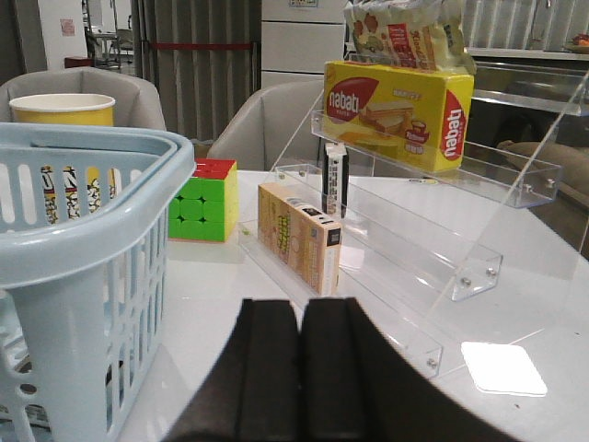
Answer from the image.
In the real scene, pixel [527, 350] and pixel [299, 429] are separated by 429 mm, point to point.
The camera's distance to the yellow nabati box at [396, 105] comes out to 464 mm.
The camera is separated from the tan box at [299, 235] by 497 mm.
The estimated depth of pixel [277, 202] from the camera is 533 mm.
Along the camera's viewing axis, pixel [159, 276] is 360 mm out.
